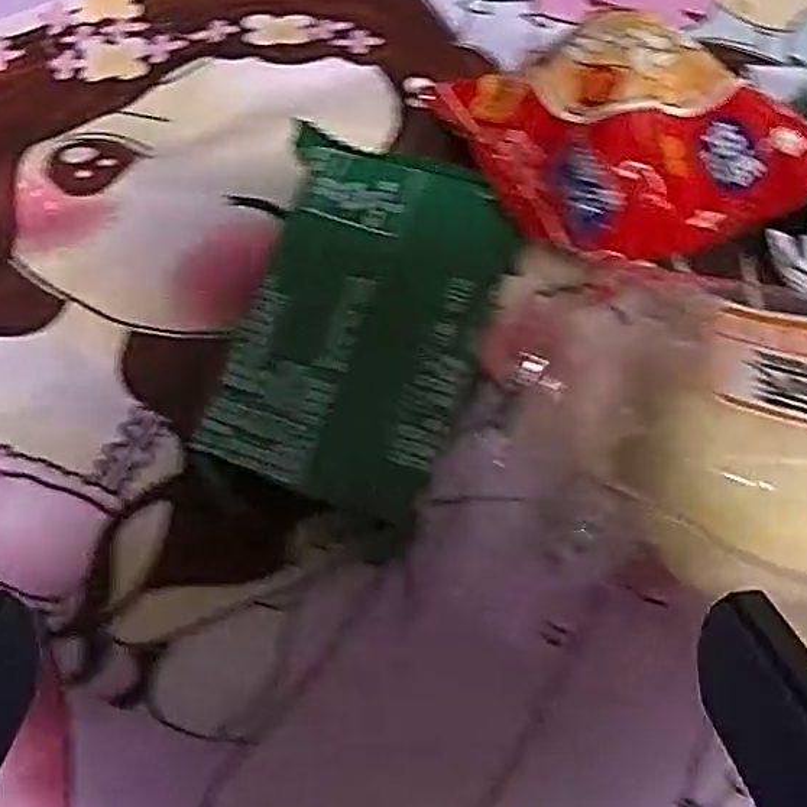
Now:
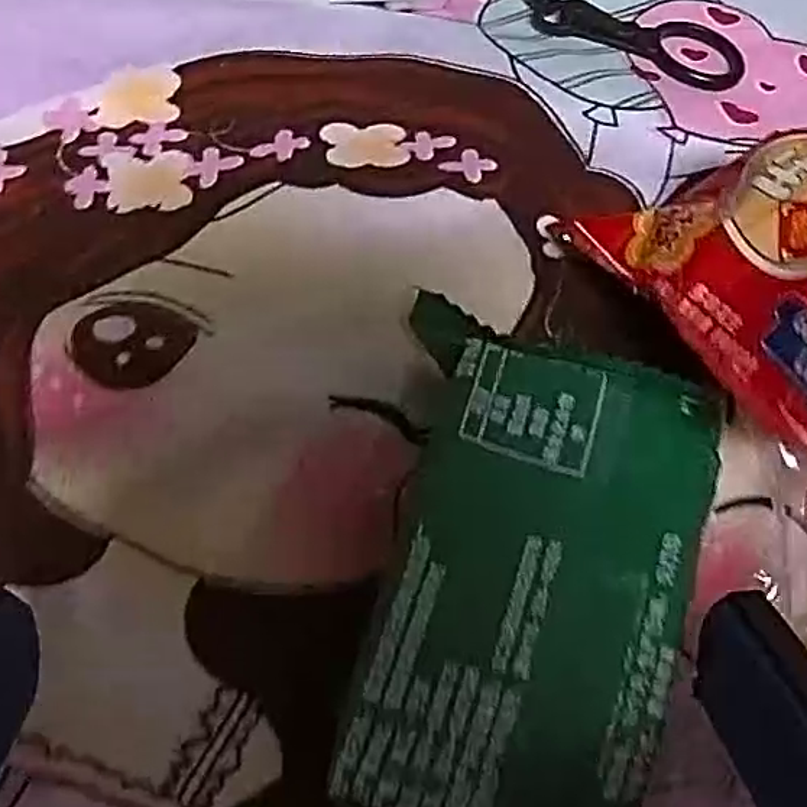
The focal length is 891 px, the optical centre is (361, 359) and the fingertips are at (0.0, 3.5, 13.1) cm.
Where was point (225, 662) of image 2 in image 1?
[146, 389]
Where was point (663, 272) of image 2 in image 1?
[494, 120]
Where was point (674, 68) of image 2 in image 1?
out of view
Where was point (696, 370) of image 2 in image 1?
[509, 189]
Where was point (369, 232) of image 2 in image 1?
[273, 88]
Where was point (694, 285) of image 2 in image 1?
[511, 122]
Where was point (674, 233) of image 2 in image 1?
[509, 92]
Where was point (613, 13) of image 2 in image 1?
out of view
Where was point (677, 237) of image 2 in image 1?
[510, 95]
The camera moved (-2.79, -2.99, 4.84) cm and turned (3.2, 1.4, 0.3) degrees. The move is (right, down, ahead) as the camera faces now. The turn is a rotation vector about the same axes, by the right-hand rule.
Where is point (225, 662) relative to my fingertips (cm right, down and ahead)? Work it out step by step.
Same point in image 1: (146, 389)
Lens distortion: noticeable, but triangulation still works here
Corrected for the turn = (146, 389) rotated by (-3.2, -1.4, -0.3) degrees = (122, 441)
Disparity in y = 441 − 662 = -221 px
Pixels from centre = 441 − 359 = 82 px
Depth = (focal length × move down − pixels from centre × move ahead) ÷ disparity = (891 × (-2.99) − 82 × 4.84) ÷ (-221) = (-2664.09 − 396.88) ÷ (-221) = -3060.97 ÷ (-221) = 13.9 cm
Right of the camera ≈ -2.2 cm
Down from the camera ≈ 4.9 cm
From the fingertips = (right, down, depth) − fingertips = (-2.2, 4.9, 13.9) − (0.0, 3.5, 13.1) = (-2.2, 1.4, 0.8) cm
Would closing now pinch that exact spot? maybe
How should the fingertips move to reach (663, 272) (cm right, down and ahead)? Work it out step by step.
Same point in image 1: (494, 120)
Lens distortion: small
Corrected for the turn = (494, 120) rotated by (-3.2, -1.4, -0.3) degrees = (469, 173)
Disparity in x = 469 − 663 = -194 px
Pixels from centre = 469 − 361 = 108 px
Depth = (focal length × move right − pixels from centre × move ahead) ÷ disparity = (891 × (-2.79) − 108 × 4.84) ÷ (-194) = (-2485.89 − 522.72) ÷ (-194) = -3008.61 ÷ (-194) = 15.5 cm
Right of the camera ≈ 5.5 cm
Down from the camera ≈ -1.6 cm
From the fingertips = (right, down, depth) − fingertips = (5.5, -1.6, 15.5) − (0.0, 3.5, 13.1) = (5.5, -5.1, 2.4) cm
Would closing now pinch that exact spot? no
